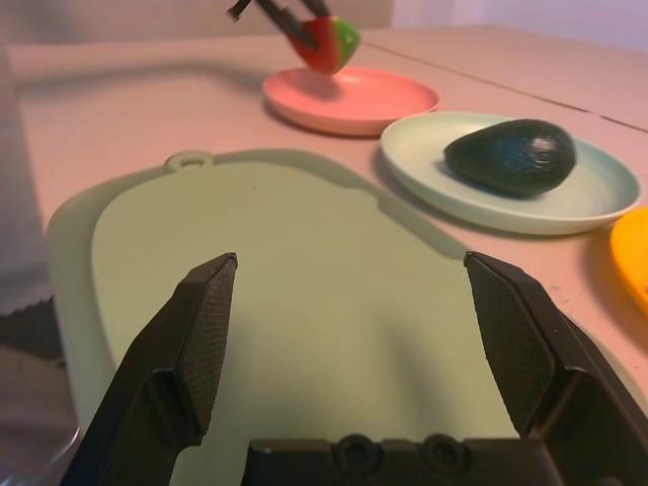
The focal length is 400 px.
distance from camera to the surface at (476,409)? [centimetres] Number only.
15.5
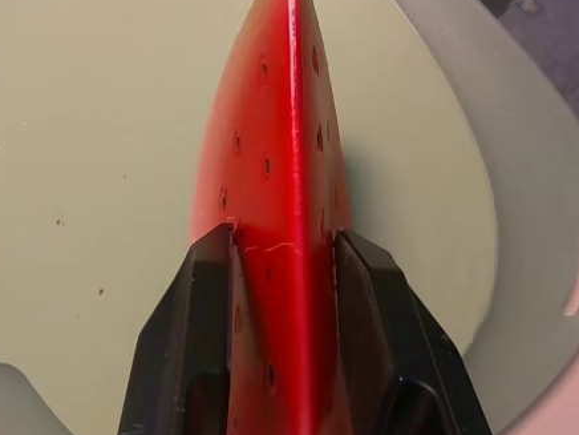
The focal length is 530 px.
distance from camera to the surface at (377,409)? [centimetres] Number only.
8.7
